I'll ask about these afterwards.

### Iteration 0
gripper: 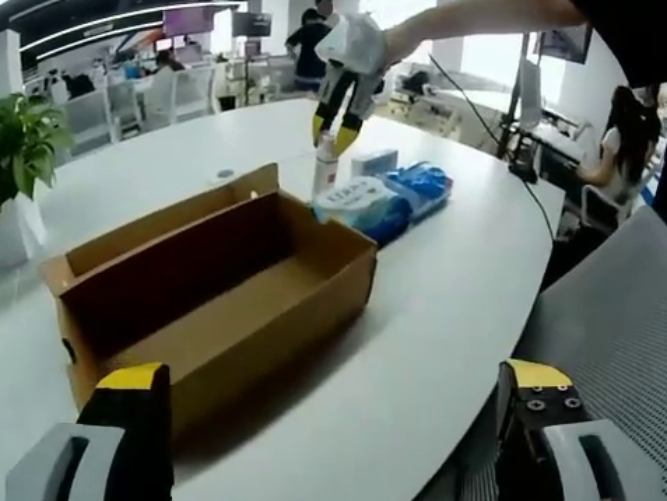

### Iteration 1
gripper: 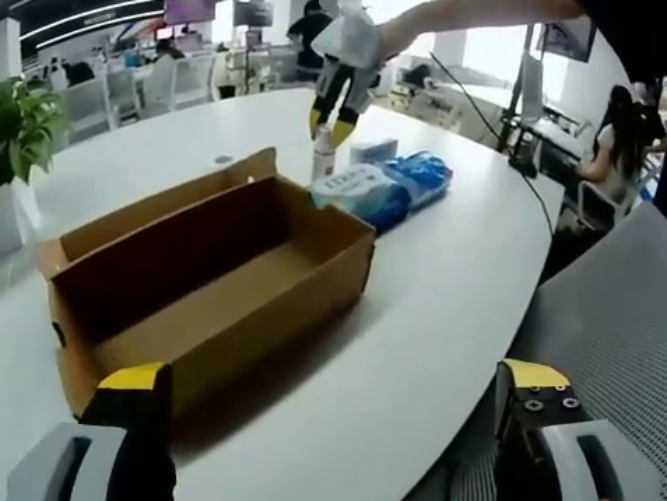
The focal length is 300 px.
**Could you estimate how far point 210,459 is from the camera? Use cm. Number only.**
18.0

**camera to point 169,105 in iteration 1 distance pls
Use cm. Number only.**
184.5

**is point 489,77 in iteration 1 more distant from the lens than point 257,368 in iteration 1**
Yep

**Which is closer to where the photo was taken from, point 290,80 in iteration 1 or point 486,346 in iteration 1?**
point 486,346 in iteration 1

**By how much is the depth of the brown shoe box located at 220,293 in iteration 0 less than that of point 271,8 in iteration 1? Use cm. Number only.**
257.0

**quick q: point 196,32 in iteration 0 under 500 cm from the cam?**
Yep

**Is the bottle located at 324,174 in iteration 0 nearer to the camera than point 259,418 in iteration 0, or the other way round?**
point 259,418 in iteration 0

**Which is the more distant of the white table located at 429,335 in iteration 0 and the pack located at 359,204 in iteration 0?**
pack

